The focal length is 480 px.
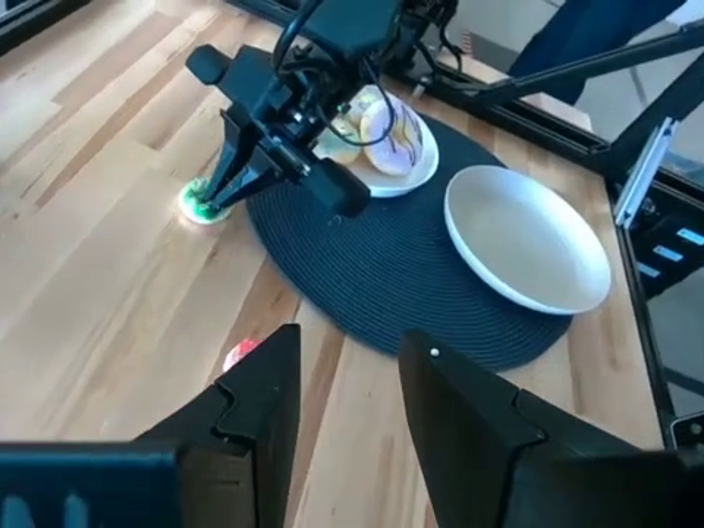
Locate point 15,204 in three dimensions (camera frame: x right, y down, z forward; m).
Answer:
(-0.267, -0.047, 0.356)

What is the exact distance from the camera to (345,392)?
368mm

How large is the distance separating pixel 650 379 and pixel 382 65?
1.640 feet

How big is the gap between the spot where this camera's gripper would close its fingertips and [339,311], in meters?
0.30

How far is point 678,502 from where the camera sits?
4.0cm

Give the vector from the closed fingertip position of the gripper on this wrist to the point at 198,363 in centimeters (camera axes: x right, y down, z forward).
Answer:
(-11.4, 5.2, 22.8)

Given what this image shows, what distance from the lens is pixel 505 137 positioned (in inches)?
28.17

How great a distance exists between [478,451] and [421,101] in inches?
26.73

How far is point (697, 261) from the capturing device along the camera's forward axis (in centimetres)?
80.5

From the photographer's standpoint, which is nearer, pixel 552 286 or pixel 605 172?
pixel 552 286

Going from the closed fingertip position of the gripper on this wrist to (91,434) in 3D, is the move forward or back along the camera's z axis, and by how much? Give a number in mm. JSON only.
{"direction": "forward", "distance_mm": 174}

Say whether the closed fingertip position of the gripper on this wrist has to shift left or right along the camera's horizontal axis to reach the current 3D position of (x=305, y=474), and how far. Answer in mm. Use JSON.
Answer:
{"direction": "left", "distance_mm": 34}

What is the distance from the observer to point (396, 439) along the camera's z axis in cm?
36.1

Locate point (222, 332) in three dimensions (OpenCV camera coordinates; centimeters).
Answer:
(-10.0, 5.2, 35.9)

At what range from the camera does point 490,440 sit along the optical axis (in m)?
0.07

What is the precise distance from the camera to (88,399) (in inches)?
11.59

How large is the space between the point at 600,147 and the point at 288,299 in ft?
1.94

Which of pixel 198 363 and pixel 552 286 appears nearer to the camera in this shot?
pixel 198 363

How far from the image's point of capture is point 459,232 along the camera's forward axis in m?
0.52

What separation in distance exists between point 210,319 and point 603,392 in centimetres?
37.7

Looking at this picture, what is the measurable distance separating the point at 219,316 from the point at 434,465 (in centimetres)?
30.4

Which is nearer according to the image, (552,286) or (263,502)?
(263,502)

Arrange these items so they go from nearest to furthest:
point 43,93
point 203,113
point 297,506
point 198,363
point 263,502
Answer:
point 263,502
point 297,506
point 198,363
point 43,93
point 203,113

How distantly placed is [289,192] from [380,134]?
0.12 metres

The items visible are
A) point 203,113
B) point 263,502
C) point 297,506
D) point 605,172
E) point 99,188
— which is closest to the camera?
point 263,502

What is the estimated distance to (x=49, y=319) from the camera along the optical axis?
31.4 cm

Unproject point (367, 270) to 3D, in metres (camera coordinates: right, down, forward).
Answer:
(0.013, 0.006, 0.450)
